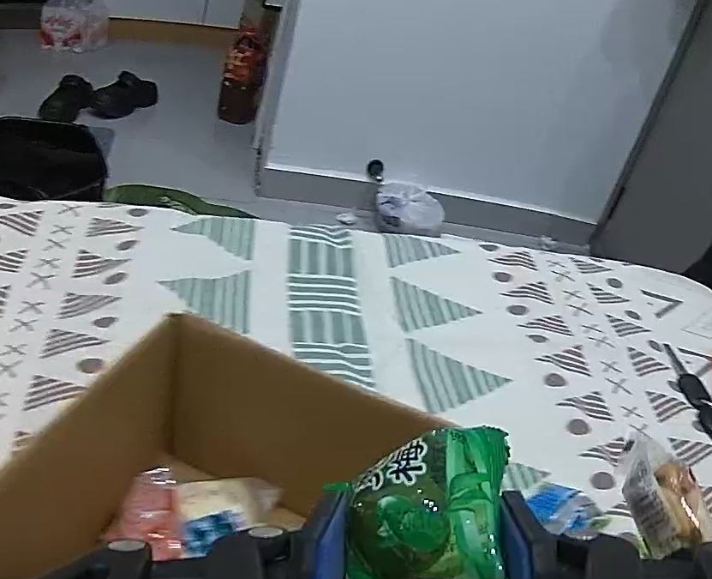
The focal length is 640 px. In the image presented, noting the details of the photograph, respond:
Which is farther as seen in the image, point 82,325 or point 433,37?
point 433,37

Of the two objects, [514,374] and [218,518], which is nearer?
[218,518]

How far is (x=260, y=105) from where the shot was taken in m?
1.691

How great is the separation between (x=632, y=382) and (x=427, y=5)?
1.111 m

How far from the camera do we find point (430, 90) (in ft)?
4.759

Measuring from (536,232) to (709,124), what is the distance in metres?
0.570

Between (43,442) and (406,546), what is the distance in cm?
15.6

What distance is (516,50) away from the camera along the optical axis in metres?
1.401

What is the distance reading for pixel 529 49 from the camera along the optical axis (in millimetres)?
1400

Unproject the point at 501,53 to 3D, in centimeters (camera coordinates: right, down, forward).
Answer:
(32.9, -56.1, 140.5)

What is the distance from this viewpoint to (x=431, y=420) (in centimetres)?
27.3

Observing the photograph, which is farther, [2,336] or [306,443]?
[2,336]

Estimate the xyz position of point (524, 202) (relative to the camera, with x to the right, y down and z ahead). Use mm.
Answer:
(446, -239, 1655)

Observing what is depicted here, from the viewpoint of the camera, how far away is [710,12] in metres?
1.295

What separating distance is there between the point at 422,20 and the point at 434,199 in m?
0.456

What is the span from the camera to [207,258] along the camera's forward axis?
0.501 m

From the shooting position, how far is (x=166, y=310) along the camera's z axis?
44.0 centimetres

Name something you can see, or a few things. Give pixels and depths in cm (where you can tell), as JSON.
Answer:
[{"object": "green snack packet", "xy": [424, 519], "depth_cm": 13.1}, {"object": "open cardboard box", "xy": [227, 399], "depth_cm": 30.8}, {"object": "cookie packet", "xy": [664, 510]}]
